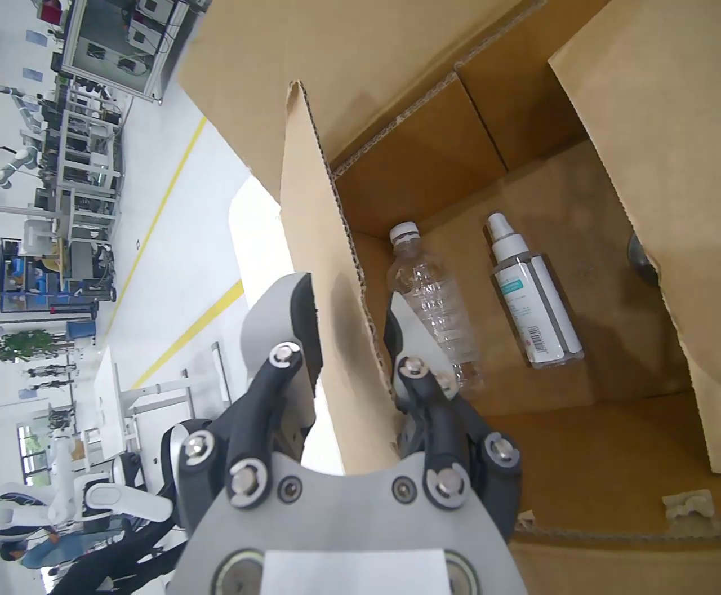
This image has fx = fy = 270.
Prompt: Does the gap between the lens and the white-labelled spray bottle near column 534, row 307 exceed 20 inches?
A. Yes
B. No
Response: B.

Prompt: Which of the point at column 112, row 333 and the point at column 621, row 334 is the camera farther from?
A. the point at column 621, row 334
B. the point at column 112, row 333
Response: B.

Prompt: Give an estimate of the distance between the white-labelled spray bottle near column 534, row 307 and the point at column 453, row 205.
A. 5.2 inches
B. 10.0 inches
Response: A.

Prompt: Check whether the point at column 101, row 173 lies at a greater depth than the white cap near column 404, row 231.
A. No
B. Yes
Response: B.

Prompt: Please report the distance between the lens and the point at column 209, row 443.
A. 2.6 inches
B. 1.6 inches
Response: A.

